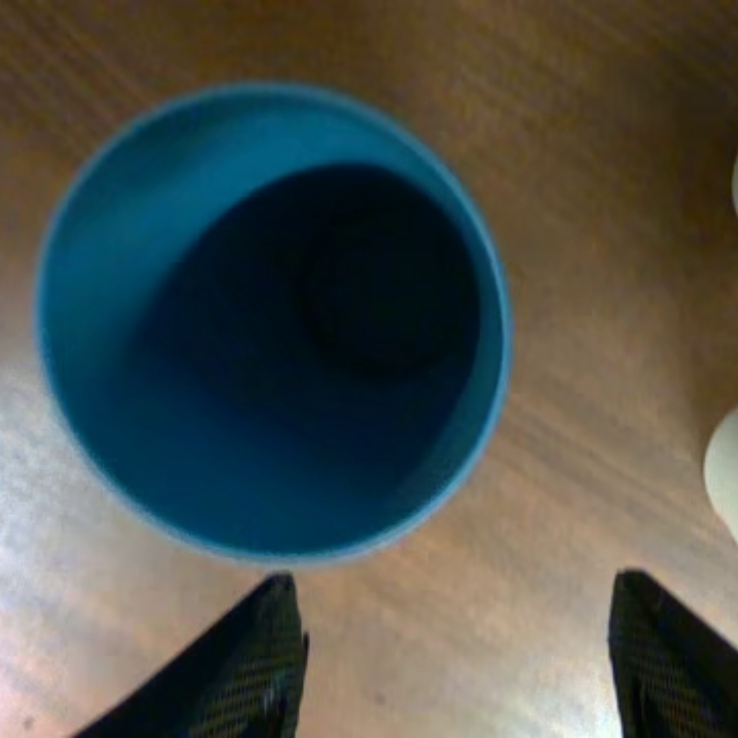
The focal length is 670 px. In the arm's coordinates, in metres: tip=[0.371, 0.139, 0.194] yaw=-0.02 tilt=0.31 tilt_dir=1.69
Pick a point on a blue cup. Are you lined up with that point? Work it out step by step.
Blue cup: pixel (359, 277)
Spot straight below the gripper: (481, 379)
Offset right in the picture ≈ -0.053 m
Offset up in the picture ≈ 0.044 m
Picture right, in the arm's axes = (cos(yaw), sin(yaw)) = (cos(-0.02), sin(-0.02)) = (1.000, -0.020)
Picture up, in the arm's axes = (-sin(yaw), cos(yaw)) = (0.020, 1.000)
Move = offset right × picture right + offset up × picture up = -0.053 × (1.000, -0.020) + 0.044 × (0.020, 1.000) = (-0.052, 0.045) m
New position = tip + move = (0.371, 0.139) + (-0.052, 0.045) = (0.319, 0.184) m
Distance to move = √((-0.052)² + 0.045²) = 0.069 m
Lined up (within 0.02 m)? 0.069 ≥ 0.02, so no
